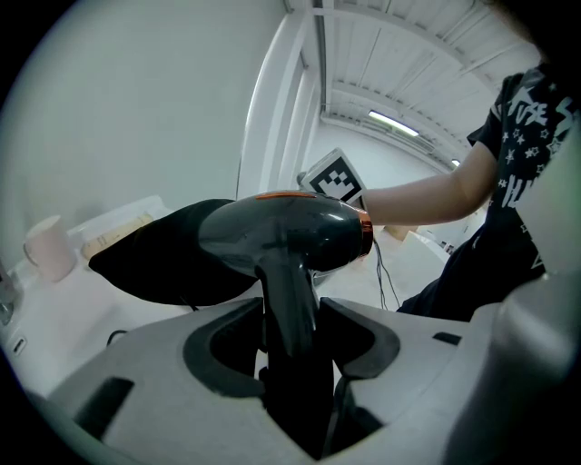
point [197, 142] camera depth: 0.6 m.
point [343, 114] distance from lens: 3.1 m.
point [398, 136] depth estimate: 2.7 m.
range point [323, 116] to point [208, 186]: 4.0 m.
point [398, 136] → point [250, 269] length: 4.8 m.
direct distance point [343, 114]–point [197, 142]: 4.3 m.
